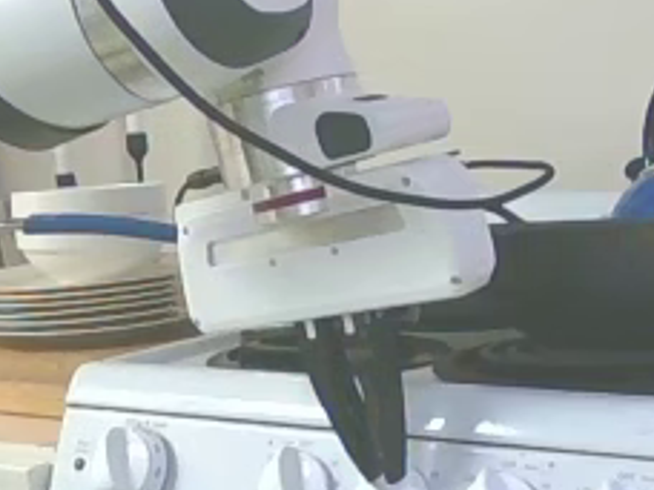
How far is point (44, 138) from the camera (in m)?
0.568
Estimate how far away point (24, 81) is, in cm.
53.1
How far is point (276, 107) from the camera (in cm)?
58.5
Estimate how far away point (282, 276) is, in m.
0.634
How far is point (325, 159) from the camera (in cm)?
57.9
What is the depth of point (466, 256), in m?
0.570
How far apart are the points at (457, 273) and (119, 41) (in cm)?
19.5
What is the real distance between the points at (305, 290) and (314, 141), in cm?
9.1
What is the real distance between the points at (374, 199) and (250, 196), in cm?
8.4
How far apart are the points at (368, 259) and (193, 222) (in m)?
0.124
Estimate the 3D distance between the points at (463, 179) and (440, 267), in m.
0.049
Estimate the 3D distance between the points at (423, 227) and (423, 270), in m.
0.023
